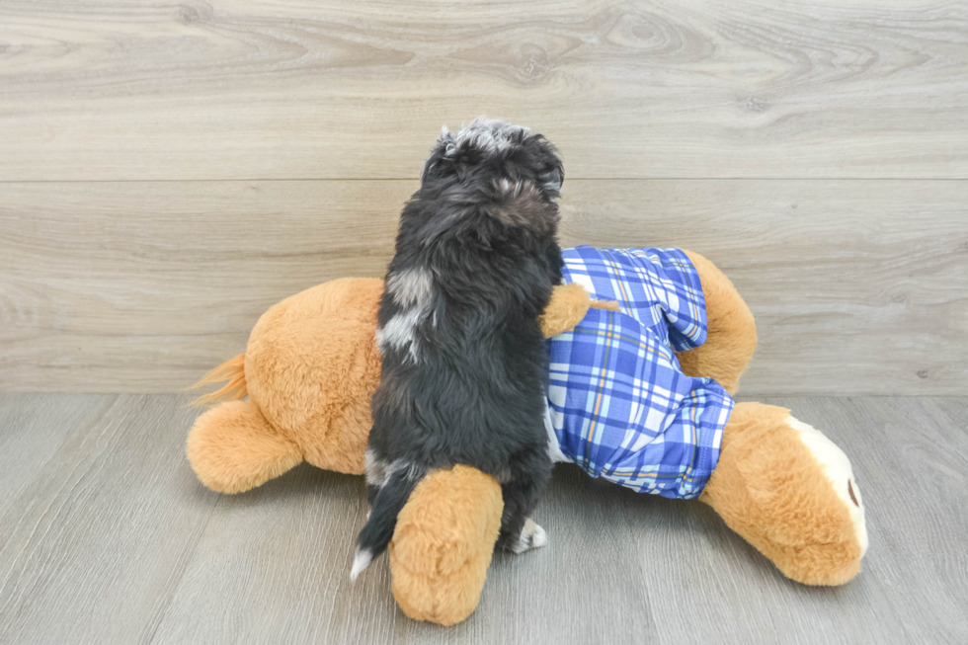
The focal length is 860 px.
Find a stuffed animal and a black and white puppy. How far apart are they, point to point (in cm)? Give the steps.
Stuffed animal: at (597, 420), depth ≈ 64.9 cm
Black and white puppy: at (468, 327), depth ≈ 60.0 cm
Difference in the image plane ≈ 11.9 cm
Depth difference = 64.9 - 60.0 = 4.9 cm
Distance = √(difference in the image plane² + depth difference²) = √(11.9² + 4.9²) = 12.9 cm
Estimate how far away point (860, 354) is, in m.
0.88
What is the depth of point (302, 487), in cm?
75.6
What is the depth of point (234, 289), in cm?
86.2
